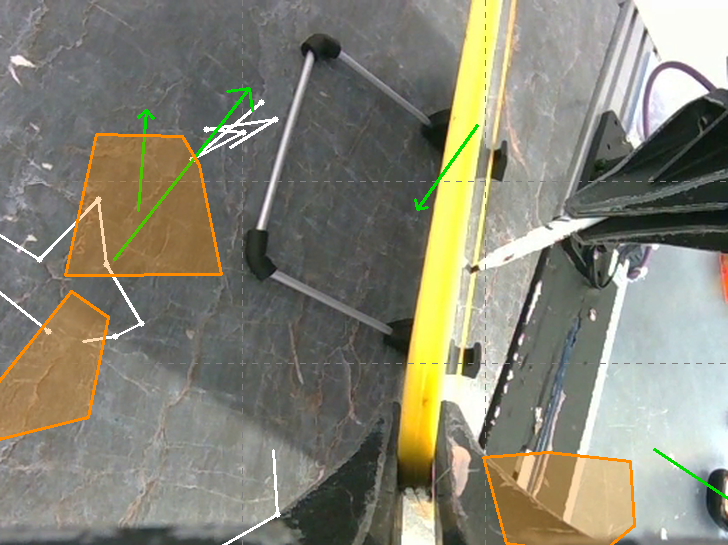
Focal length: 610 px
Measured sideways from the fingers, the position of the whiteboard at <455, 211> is 0.008 m to the right.
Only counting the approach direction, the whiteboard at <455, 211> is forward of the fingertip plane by 0.008 m.
